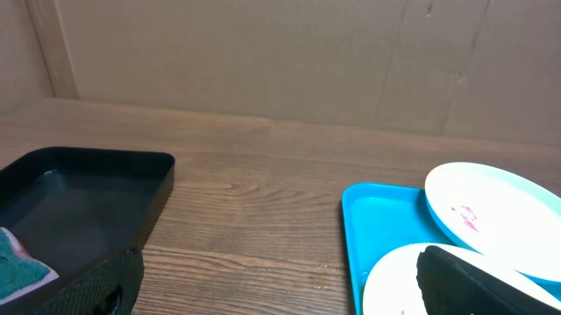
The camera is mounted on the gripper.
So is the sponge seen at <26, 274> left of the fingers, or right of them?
Compared with the jaws, the sponge seen at <26, 274> is off to the left.
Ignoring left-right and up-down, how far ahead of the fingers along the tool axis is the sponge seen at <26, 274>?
Ignoring sideways offset, the sponge seen at <26, 274> is ahead of the fingertips along the gripper's axis by 9.2 cm.
